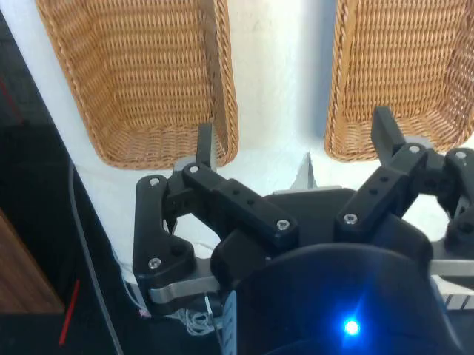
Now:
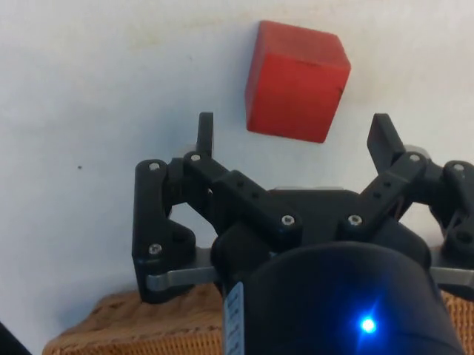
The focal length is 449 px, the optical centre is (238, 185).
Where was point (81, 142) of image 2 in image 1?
out of view
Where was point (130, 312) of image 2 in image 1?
out of view
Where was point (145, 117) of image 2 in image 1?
out of view
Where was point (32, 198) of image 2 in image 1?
out of view
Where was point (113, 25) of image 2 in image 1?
out of view
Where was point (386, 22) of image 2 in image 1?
out of view
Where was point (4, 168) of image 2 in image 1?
out of view
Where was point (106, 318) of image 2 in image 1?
out of view
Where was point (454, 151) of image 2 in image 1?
out of view
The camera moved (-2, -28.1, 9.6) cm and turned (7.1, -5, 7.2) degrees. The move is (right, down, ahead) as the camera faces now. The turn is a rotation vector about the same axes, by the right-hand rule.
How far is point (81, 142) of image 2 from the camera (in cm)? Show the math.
Same point in image 1: out of view, so can't triangulate
Estimated depth ≈ 33.1 cm
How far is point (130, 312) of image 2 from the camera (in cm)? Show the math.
Same point in image 1: out of view, so can't triangulate
Estimated depth ≈ 40.2 cm
